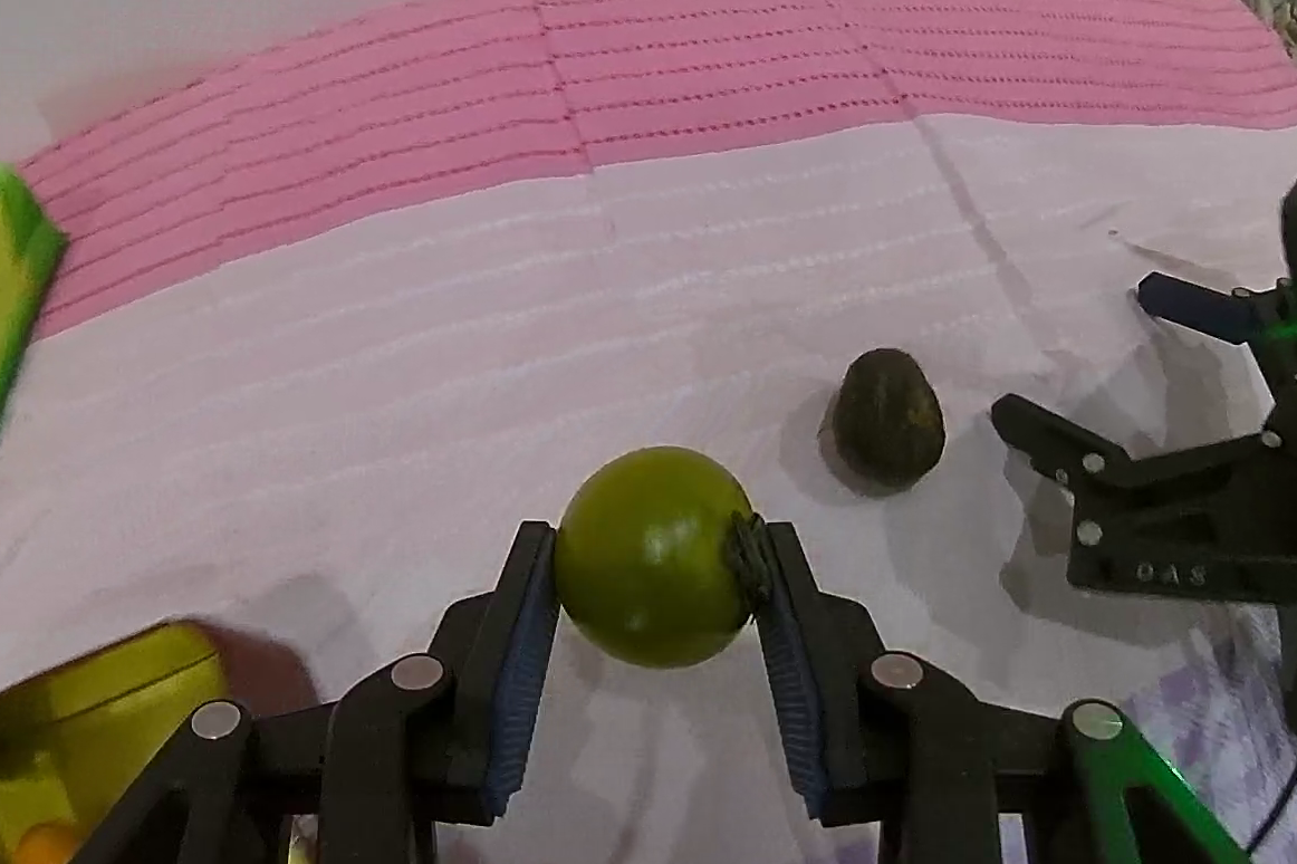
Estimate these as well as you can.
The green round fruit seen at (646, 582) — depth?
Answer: 10.1 cm.
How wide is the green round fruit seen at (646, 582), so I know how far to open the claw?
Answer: 2.7 cm.
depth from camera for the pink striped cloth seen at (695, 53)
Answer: 29.4 cm.
